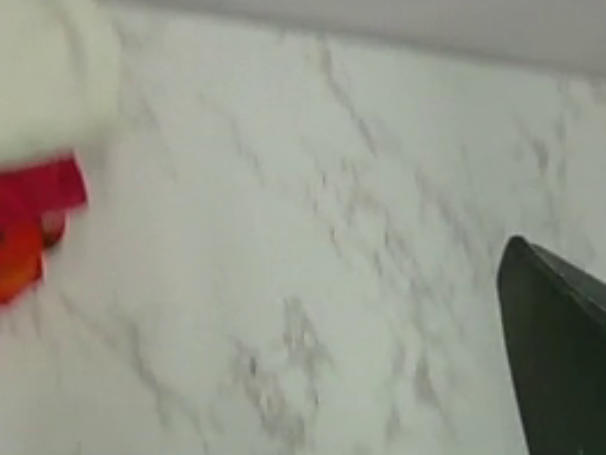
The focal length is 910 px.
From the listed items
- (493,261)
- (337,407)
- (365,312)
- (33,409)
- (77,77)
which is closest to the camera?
(77,77)

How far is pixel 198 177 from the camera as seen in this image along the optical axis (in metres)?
0.584

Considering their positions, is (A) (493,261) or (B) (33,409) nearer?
(B) (33,409)

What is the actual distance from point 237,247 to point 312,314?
0.062 meters

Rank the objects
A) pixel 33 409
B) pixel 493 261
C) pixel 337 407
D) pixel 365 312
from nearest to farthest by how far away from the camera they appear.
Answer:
1. pixel 33 409
2. pixel 337 407
3. pixel 365 312
4. pixel 493 261

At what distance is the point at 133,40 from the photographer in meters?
0.618

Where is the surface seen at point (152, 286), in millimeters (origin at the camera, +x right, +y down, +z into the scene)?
(-89, 34, 536)

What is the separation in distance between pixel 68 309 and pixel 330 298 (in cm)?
16.4

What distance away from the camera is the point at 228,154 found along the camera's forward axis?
60.2 cm

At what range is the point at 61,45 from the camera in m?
0.382

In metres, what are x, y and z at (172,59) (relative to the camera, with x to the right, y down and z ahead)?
(-0.091, -0.117, 0.622)

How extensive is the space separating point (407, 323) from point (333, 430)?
0.302ft

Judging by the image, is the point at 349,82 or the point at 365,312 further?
the point at 349,82

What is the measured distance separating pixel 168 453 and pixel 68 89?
21.5 cm

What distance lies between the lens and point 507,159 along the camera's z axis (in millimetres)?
697

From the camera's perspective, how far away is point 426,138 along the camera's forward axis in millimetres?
678

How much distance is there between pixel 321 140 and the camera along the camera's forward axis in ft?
2.094

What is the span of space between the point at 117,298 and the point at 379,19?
0.305 m

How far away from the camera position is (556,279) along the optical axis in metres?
0.128

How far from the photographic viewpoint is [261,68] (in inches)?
25.55

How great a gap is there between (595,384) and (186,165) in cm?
48.7

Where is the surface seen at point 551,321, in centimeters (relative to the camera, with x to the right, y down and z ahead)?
(3.4, 1.3, 12.9)
